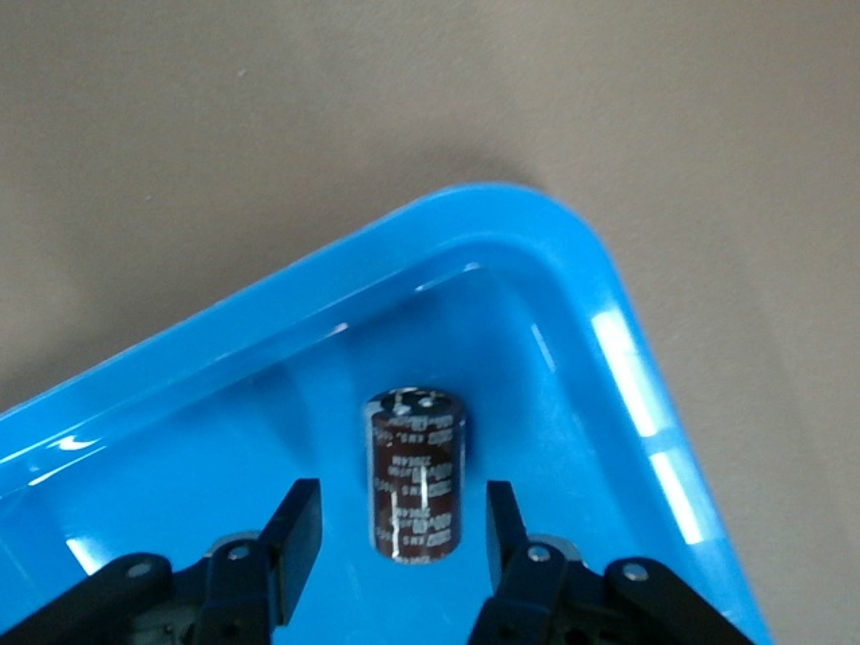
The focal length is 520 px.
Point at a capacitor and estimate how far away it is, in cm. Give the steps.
Pixel: (417, 423)
Opposite edges: (415, 387), (415, 563)
Span in the image = 563 - 387 = 176 px
Physical span ~ 5.1 cm
Depth = focal length * physical span / span in the image = 520 * 5.1 / 176 = 15.1 cm
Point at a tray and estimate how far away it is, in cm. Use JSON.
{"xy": [479, 294], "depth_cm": 16.4}
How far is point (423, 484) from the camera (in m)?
0.15
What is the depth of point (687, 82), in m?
0.15
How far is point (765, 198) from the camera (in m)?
0.15
